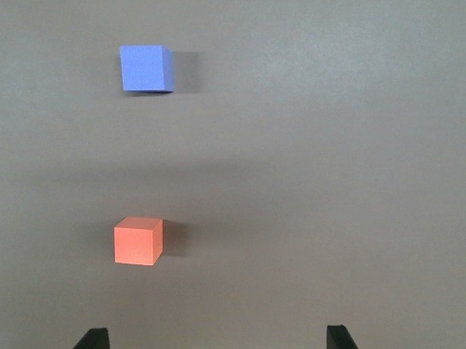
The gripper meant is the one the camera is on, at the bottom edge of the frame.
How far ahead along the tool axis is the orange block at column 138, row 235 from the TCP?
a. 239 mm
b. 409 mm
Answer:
b
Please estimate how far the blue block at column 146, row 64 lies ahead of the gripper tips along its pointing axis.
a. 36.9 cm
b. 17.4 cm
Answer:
a
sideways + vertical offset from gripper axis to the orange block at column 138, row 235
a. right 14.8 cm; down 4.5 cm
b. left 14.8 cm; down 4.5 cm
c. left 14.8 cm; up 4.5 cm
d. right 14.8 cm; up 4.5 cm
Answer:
b
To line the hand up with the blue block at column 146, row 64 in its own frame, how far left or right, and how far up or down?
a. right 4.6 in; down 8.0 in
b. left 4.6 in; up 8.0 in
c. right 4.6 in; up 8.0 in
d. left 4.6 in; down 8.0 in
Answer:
b
